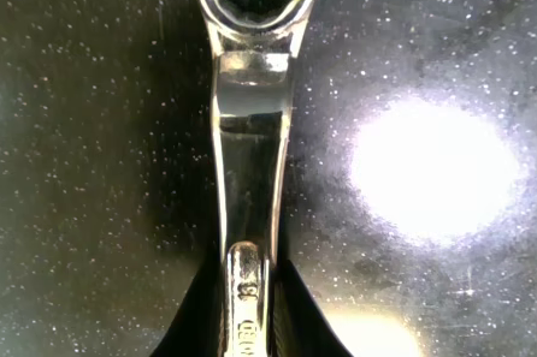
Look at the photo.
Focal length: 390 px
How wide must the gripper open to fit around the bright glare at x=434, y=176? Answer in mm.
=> Probably around 38 millimetres.
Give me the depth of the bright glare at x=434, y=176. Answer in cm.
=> About 9.1 centimetres.
